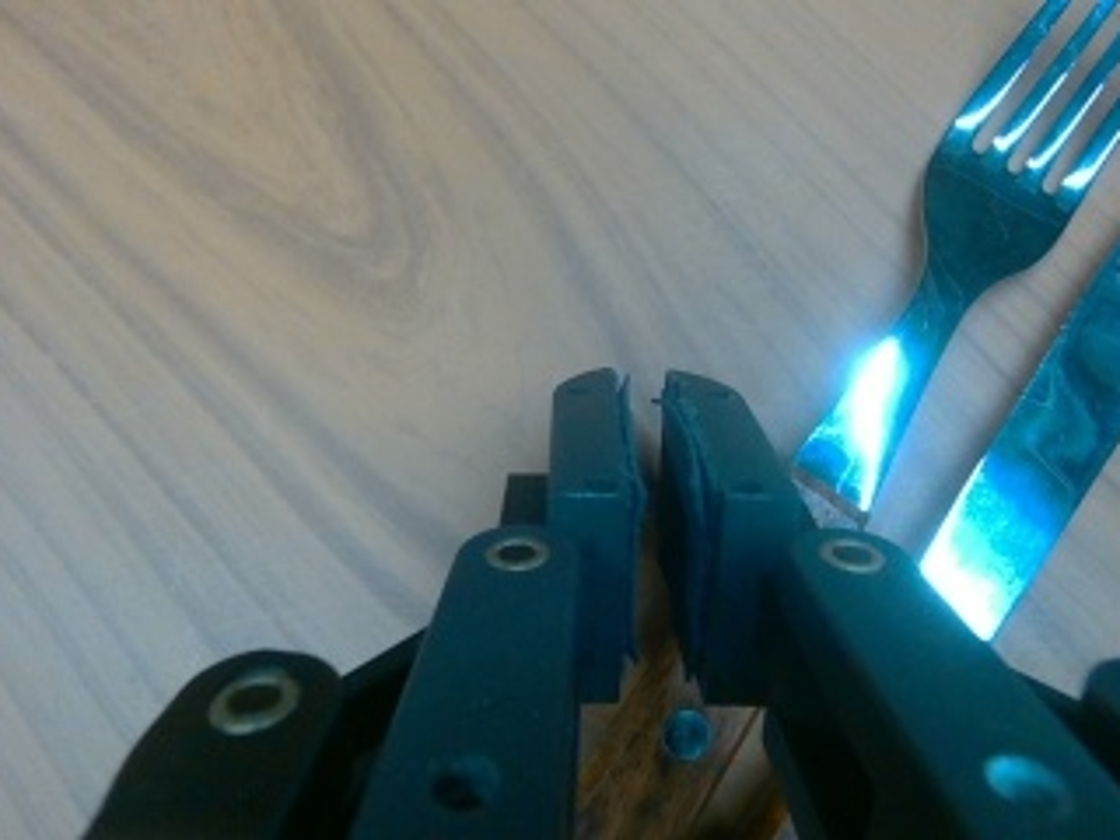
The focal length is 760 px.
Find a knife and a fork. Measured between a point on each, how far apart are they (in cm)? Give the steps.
Knife: at (1114, 344), depth ~ 11.3 cm
Fork: at (999, 204), depth ~ 12.1 cm
Difference in the image plane ~ 2.6 cm
Depth difference = 12.1 - 11.3 = 0.8 cm
Straight-line distance = sqrt(difference in the image plane**2 + depth difference**2) = sqrt(2.6**2 + 0.8**2) = 2.7 cm
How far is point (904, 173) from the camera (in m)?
0.12
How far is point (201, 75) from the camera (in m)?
0.12
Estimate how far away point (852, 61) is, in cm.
12.7
